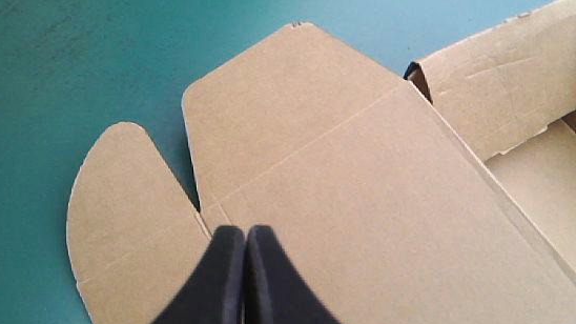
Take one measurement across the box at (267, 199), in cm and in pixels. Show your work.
Physical span ≈ 39.1 cm
Opposite edges: (70, 199), (536, 199)
Apparent span = 536 − 70 = 466 px
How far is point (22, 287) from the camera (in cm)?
36.5
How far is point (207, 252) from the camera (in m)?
0.103
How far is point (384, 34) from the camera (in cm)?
53.6
